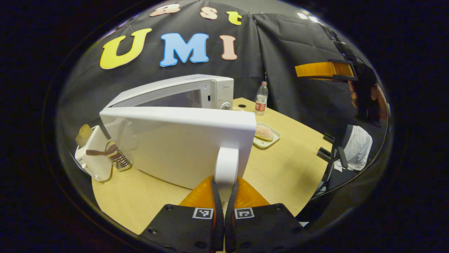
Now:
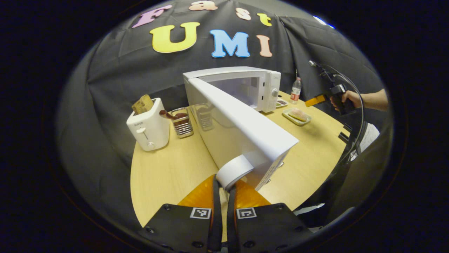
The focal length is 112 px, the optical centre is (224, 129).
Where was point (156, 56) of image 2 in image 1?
[101, 73]
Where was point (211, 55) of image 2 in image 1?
[159, 64]
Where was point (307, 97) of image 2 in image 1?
[277, 104]
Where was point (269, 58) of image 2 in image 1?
[233, 61]
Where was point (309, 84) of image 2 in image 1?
[280, 88]
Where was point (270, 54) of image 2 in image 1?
[234, 56]
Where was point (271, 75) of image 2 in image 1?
[216, 84]
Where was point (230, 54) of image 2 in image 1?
[184, 60]
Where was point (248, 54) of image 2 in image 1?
[206, 59]
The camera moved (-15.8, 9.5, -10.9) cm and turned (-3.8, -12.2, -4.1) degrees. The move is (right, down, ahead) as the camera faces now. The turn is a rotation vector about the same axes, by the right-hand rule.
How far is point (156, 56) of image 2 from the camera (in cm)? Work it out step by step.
Same point in image 1: (101, 73)
Lens distortion: too large to triangulate
Depth ≈ 44.4 cm
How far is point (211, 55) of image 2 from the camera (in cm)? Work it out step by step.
Same point in image 1: (159, 64)
Lens distortion: too large to triangulate
Depth ≈ 63.8 cm
